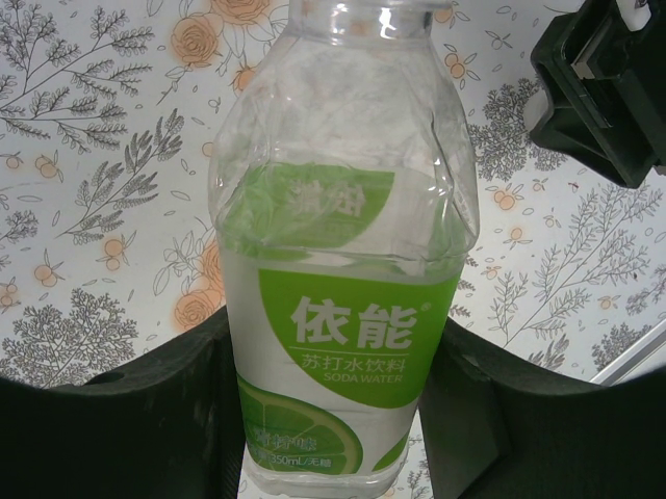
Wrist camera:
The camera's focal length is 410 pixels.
<question>As seen in the photo, which lies farther from the camera: the spot at pixel (506, 60) or the spot at pixel (571, 117)?</question>
<answer>spot at pixel (506, 60)</answer>
<question>Which of these two is further from the camera: the spot at pixel (440, 32), the spot at pixel (389, 337)?</question>
<answer>spot at pixel (440, 32)</answer>
<question>Can you tell how far the spot at pixel (487, 316) is from the camera? I need it in inches. A rough figure will do.</question>
<answer>12</answer>
<question>Where along the depth axis is the green-label bottle located at (343, 312), counting from the camera? I need it in inches. A rough figure will do.</question>
<answer>3</answer>
<question>What depth does the camera see the spot at pixel (150, 272) at? I need it in inches. A rough figure will do.</question>
<answer>11</answer>
